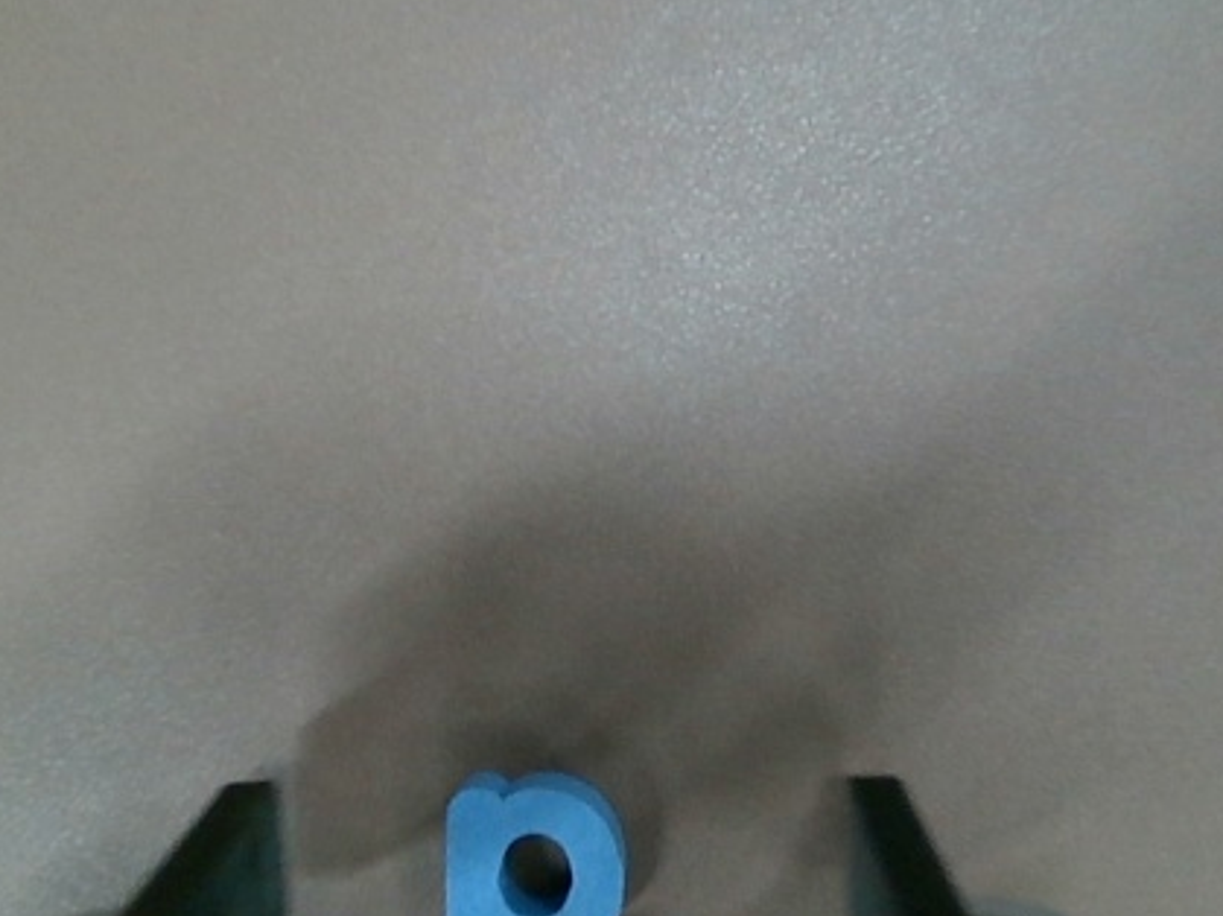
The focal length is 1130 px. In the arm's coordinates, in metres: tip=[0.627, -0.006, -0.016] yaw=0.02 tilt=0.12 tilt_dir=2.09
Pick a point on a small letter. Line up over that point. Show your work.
Small letter: pixel (538, 899)
Where the gripper would land: (565, 812)
Error right in the image: about -0.003 m
Error up in the image: about -0.010 m
Image right, in the arm's axes = (cos(yaw), sin(yaw)) = (cos(0.02), sin(0.02)) = (1.000, 0.020)
Image up, in the arm's axes = (-sin(yaw), cos(yaw)) = (-0.020, 1.000)
Move = error right * image right + error up * image up = -0.003 * (1.000, 0.020) + (-0.010) * (-0.020, 1.000) = (-0.003, -0.010) m
Goal = tip + move = (0.627, -0.006) + (-0.003, -0.010) = (0.624, -0.016) m
Distance to move = sqrt((-0.003)^2 + (-0.010)^2) = 0.010 m
Lined up before moving (within 0.02 m)? 0.010 < 0.02, so yes
